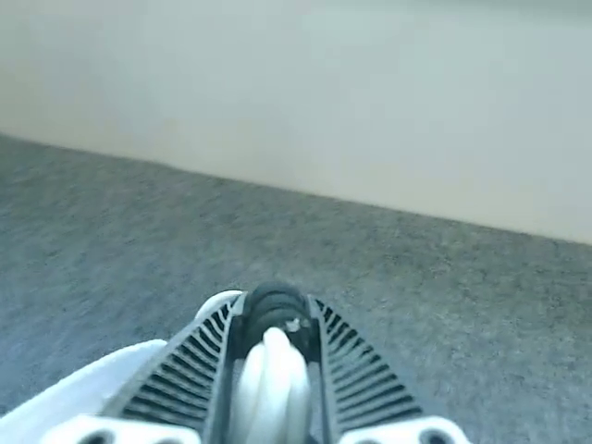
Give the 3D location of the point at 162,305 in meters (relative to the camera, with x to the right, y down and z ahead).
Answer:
(-0.127, 0.073, 0.367)

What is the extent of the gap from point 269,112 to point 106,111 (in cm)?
19.4

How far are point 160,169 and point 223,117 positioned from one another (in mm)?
125

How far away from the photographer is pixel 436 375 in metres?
0.322

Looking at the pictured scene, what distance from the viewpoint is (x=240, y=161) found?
48.4 centimetres

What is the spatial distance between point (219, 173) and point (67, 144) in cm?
20.3

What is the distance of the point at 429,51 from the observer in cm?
35.3

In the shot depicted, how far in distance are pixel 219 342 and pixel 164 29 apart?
37.2 cm

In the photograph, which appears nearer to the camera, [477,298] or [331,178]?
[477,298]

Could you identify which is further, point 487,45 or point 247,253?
point 247,253

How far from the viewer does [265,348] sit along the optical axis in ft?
0.353

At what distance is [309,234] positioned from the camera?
437mm

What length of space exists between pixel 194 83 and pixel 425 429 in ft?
1.368

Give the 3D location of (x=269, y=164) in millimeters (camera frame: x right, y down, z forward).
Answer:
(-43, -67, 477)

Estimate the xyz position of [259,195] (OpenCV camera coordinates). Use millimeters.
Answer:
(-56, -31, 484)

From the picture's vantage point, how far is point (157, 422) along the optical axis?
0.077 metres

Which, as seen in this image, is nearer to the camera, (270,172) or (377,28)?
(377,28)

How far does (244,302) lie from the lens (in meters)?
0.123

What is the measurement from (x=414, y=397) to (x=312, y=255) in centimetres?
33.1

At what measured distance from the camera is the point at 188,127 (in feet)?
1.531

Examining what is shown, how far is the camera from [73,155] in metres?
0.535
